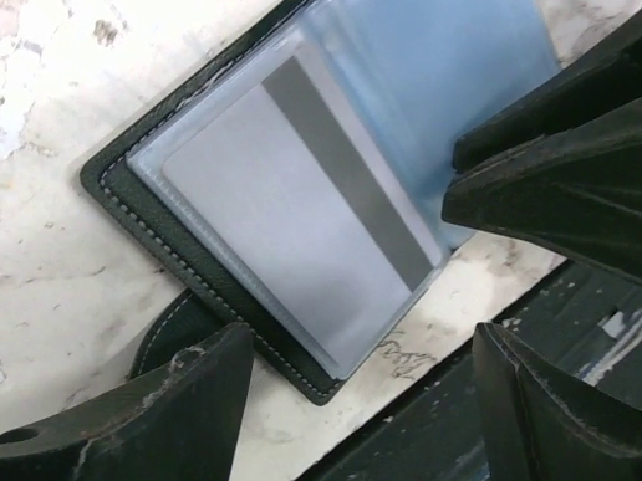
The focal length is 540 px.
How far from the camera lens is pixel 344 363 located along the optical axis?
177 mm

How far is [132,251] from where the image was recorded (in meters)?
0.149

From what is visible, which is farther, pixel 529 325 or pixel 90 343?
pixel 529 325

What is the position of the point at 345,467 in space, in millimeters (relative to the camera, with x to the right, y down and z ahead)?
(9, 85, 197)

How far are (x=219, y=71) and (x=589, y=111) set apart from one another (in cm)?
10.6

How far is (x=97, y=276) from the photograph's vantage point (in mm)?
145

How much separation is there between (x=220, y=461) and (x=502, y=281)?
0.475 feet

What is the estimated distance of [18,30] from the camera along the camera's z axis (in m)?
0.130

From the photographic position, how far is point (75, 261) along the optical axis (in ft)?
0.468

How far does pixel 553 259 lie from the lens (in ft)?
0.773

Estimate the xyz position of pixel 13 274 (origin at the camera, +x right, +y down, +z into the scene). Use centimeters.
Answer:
(-7.2, 0.8, 13.6)

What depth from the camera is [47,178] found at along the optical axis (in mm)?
137

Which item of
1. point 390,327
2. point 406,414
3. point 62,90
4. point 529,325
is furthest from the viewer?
point 529,325

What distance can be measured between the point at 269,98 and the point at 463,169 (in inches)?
2.85

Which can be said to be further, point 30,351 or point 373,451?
point 373,451

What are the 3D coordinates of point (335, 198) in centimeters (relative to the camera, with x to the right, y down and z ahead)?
(0.5, -1.3, 16.4)

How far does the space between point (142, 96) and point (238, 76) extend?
24 mm

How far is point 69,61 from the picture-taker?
0.444 feet

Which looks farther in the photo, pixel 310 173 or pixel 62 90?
pixel 310 173

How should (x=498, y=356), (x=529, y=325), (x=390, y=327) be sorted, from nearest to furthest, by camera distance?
(x=498, y=356) < (x=390, y=327) < (x=529, y=325)

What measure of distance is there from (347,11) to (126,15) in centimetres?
5.8

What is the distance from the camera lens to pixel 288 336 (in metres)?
0.166

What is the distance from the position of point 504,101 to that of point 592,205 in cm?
6.0
